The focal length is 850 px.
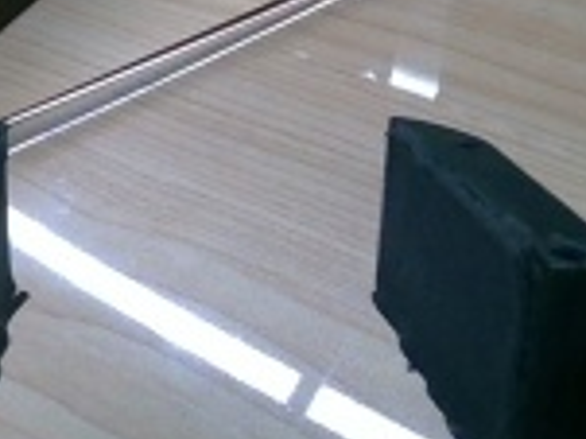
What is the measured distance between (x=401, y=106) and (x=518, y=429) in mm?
146

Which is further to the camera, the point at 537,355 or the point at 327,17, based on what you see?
the point at 327,17

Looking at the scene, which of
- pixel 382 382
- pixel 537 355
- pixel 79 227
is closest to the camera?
pixel 537 355

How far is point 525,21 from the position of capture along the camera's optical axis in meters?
0.238

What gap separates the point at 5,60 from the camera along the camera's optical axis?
9.05 inches

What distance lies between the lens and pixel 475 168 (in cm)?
9.2

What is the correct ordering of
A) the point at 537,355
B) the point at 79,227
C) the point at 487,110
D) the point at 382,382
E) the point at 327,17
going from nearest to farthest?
the point at 537,355, the point at 382,382, the point at 79,227, the point at 487,110, the point at 327,17

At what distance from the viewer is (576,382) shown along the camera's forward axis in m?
0.080

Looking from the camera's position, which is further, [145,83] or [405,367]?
[145,83]

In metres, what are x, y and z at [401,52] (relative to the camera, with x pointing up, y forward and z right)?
(0.045, 0.231, 0.028)

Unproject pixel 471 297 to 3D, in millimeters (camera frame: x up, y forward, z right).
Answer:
(-7, 86, 16)

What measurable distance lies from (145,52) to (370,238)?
8.5cm

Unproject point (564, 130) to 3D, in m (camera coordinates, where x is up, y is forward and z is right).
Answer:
(0.022, 0.215, 0.063)

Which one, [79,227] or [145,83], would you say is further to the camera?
[145,83]

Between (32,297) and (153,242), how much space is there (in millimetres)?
30

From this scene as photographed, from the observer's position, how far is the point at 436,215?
0.092 meters

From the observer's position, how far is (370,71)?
227 millimetres

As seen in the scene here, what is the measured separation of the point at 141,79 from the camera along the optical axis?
224mm

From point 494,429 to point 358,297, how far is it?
10.4 cm

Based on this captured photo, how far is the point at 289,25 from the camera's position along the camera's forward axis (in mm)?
238

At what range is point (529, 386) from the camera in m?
0.080

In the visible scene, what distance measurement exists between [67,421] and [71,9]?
0.129 m

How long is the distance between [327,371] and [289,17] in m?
0.108
